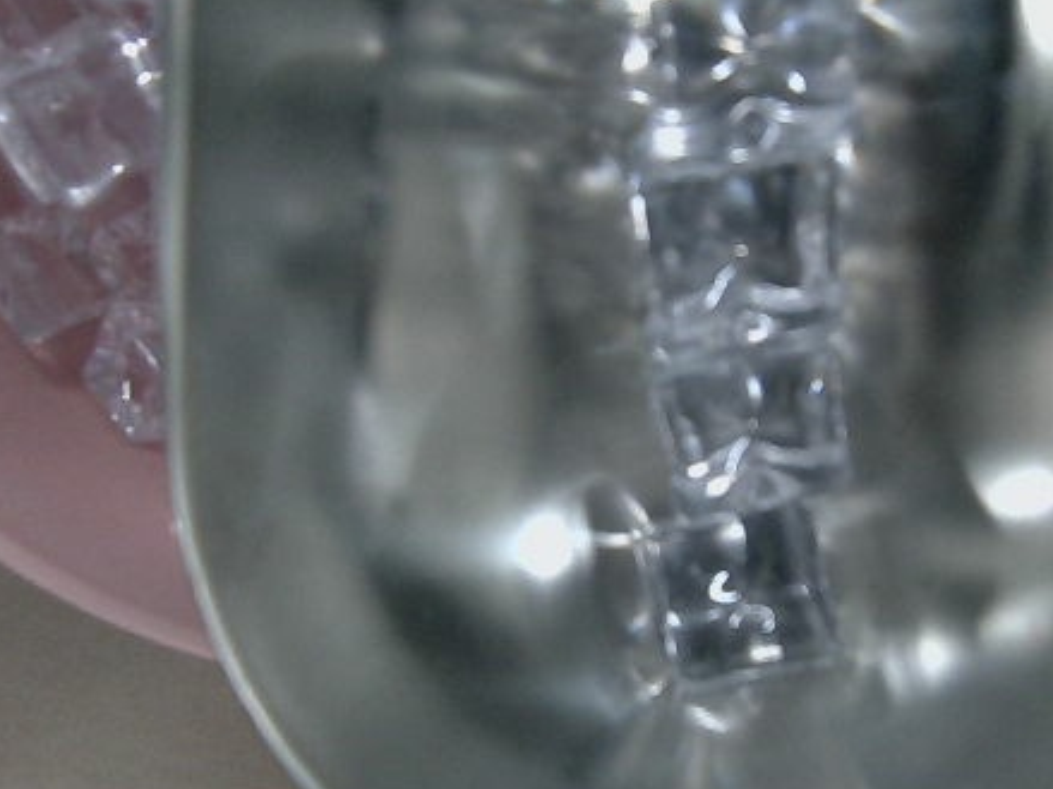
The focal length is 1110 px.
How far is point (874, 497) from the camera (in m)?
0.129
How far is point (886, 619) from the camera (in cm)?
17.0
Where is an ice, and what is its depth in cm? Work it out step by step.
Position in the image: (123, 370)
Edge pixels: (124, 300), (124, 435)
Size in the image = 435 - 300 = 135 px
Physical size: about 2.3 cm
Distance from the camera = focal length * physical size / size in the image = 1110 * 2.3 / 135 = 18.9 cm
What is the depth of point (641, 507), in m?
0.126
